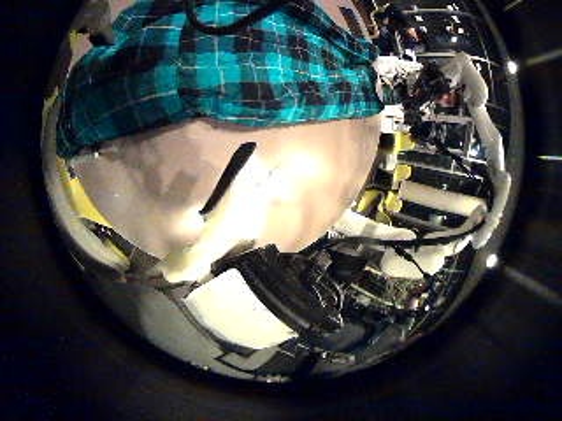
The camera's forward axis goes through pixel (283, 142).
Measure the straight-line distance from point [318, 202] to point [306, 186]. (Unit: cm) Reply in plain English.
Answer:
I get 6.9 cm.
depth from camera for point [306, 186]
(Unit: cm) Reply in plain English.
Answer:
I'd say 24.4 cm.
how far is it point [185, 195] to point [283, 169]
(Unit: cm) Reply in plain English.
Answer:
I get 14.2 cm.
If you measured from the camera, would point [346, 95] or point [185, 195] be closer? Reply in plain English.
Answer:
Should be point [185, 195].
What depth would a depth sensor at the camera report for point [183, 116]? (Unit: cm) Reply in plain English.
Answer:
Looks like 10.5 cm.
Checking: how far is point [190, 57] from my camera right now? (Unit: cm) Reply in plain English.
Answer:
It's 8.7 cm away.
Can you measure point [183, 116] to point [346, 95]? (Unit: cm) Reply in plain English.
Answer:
approx 25.8 cm
